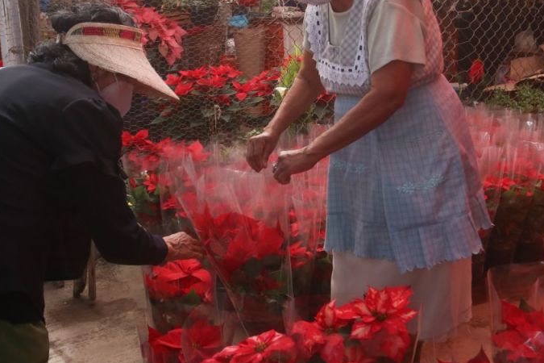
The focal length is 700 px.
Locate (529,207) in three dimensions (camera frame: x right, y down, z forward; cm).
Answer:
(125, 13, 343)

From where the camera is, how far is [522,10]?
6890 millimetres

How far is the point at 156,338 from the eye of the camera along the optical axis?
5.85ft

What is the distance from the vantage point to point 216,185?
2257mm

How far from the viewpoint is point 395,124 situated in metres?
1.91

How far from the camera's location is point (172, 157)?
113 inches

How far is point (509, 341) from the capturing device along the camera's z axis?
1.51 meters

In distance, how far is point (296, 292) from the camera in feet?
7.33

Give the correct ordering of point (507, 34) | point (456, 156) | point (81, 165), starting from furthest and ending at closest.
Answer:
point (507, 34) → point (456, 156) → point (81, 165)

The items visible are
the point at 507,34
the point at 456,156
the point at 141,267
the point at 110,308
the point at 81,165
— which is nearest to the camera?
the point at 81,165

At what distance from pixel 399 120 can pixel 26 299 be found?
41.7 inches

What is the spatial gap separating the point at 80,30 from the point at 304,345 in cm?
92

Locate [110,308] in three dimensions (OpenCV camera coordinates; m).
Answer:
(-0.79, 0.62, 3.44)

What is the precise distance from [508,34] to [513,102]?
56.9 inches

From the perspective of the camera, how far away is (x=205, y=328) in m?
1.57

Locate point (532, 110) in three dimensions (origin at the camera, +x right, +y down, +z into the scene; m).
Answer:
(2.10, -0.58, 5.67)

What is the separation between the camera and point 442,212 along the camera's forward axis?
1.89 meters

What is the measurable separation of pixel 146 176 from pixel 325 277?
3.49ft

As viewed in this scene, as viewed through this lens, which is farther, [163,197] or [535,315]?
[163,197]

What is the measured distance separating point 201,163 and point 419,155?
3.36 ft

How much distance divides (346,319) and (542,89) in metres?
5.50

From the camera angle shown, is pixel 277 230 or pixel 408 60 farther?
pixel 277 230

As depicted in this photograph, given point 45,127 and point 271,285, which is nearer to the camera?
point 45,127
